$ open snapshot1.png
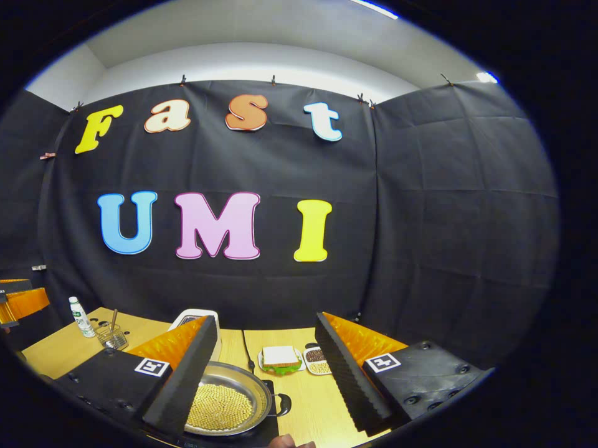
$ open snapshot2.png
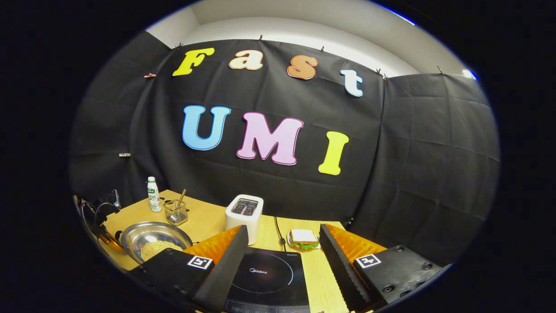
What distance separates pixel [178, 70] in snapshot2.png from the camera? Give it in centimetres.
Looks like 72.6 centimetres.
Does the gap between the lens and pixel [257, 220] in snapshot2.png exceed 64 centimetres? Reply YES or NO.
NO
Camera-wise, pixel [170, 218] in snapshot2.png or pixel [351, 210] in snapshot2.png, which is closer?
Pixel [170, 218] in snapshot2.png is the nearer one.
